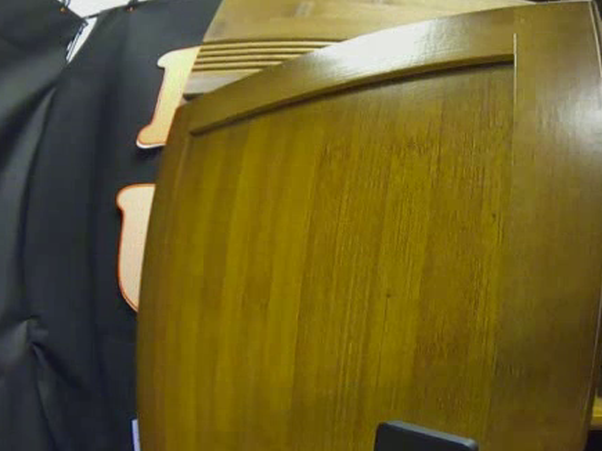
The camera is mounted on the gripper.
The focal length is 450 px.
How far from the camera would you say point (x=458, y=404) is?
=> 0.127 meters.
Range to point (x=359, y=264)?
=> 0.165 meters.
Checking: how far is point (x=318, y=83) from my camera right now?
=> 0.211 meters.
Determine the distance from point (x=359, y=264) to point (x=318, y=83).
=> 0.109 meters.
Which is closer: point (x=406, y=298), point (x=331, y=121)?
=> Point (x=406, y=298).
